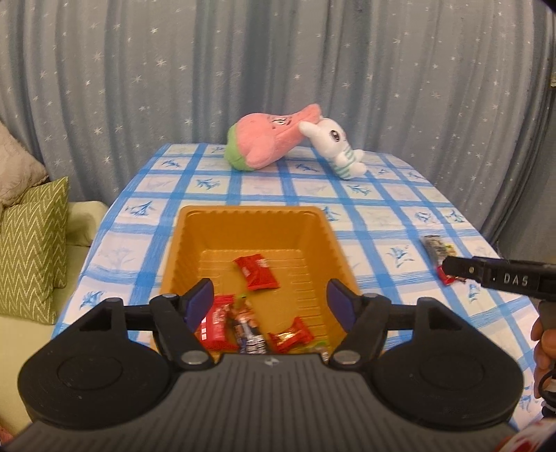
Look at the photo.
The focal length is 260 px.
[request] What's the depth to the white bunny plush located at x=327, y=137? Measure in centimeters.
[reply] roughly 56 cm
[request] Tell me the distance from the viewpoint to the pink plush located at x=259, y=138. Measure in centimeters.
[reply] roughly 56 cm
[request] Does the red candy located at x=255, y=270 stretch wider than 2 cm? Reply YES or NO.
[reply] YES
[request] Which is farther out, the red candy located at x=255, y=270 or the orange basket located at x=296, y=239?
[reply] the orange basket
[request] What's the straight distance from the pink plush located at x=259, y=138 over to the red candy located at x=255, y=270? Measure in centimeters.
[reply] roughly 33 cm
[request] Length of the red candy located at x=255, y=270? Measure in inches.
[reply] roughly 2 in
